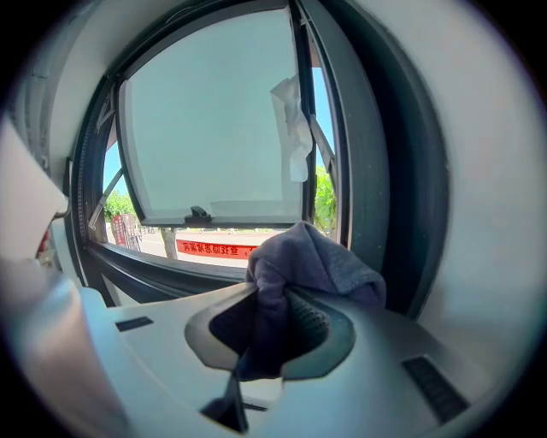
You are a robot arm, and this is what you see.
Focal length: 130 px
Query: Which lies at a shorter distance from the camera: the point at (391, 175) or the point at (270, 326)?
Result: point at (391, 175)
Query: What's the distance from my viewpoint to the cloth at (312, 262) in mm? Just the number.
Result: 88
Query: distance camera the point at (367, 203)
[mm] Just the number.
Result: 67
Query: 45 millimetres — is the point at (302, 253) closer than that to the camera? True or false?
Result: false
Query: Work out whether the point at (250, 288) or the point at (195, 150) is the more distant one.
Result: point at (195, 150)
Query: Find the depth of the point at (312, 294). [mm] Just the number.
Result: 76
